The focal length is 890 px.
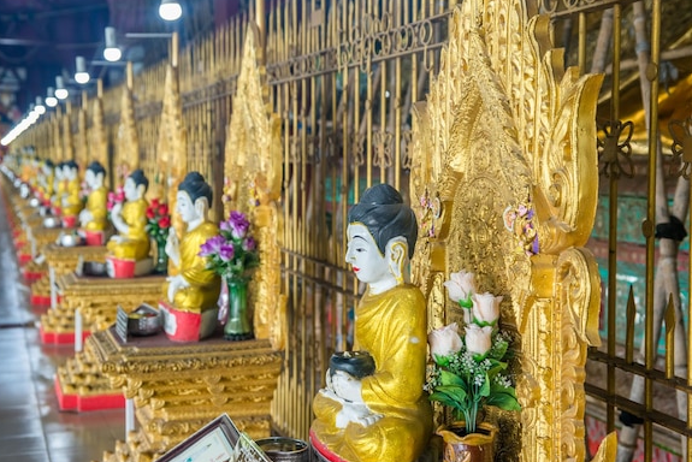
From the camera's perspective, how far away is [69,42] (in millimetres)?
19200

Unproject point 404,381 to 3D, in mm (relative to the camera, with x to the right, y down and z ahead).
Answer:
(182, 466, 2756)

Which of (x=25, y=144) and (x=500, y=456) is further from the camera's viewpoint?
(x=25, y=144)

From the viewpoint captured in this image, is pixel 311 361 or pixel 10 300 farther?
pixel 10 300

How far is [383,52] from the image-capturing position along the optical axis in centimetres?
411

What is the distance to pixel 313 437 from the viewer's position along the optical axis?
2.97 metres

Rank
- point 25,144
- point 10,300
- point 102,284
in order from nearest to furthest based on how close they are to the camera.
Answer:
point 102,284 → point 10,300 → point 25,144

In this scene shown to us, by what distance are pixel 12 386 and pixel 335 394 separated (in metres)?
4.67

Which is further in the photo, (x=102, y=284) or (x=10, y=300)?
(x=10, y=300)

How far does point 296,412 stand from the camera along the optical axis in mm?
5340

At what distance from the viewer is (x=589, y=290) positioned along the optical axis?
2.29m

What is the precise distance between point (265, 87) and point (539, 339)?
2.82m

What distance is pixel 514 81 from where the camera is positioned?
2.63 m

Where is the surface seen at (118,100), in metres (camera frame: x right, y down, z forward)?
(-3.60, -2.07, 14.09)

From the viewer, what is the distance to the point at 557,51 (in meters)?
2.46

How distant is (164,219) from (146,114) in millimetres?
4270

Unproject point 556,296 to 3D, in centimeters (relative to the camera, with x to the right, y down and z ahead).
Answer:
(58, 18, 245)

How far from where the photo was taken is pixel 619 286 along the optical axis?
5.75m

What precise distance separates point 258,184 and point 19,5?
15.4 metres

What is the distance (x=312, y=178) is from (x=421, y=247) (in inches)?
91.9

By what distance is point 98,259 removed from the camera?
8274mm

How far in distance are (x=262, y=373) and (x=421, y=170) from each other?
185cm

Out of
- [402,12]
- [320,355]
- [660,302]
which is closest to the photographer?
[660,302]
